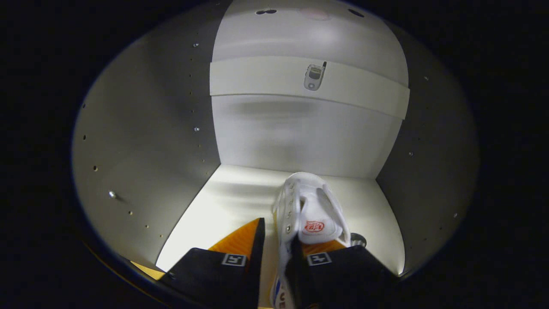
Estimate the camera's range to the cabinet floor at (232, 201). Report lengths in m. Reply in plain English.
The camera sees the cabinet floor at (232, 201) at a depth of 0.189 m.
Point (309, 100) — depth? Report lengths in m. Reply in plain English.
The estimated depth of point (309, 100) from the camera is 0.180 m.
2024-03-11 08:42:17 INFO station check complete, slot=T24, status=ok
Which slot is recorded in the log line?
The log line records slot T24.
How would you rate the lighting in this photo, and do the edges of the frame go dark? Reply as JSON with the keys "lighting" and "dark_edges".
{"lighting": "bright in the middle", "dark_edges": true}
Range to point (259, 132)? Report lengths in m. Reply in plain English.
The distance between the lens and point (259, 132) is 0.222 m.
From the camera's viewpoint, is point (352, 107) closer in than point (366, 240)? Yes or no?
no
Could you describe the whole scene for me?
A wide, rounded view looks into a pale, box-like space with grey side walls and a light floor. Two black and orange gripper fingers reach in from the bottom, with a white object bearing a red mark between them. A picture of an old-style mobile phone appears on a pale band across the back.
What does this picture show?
It shows a gripper with black and orange fingers at a white object with a red mark, inside a pale enclosed space.
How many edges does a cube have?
Twelve edges
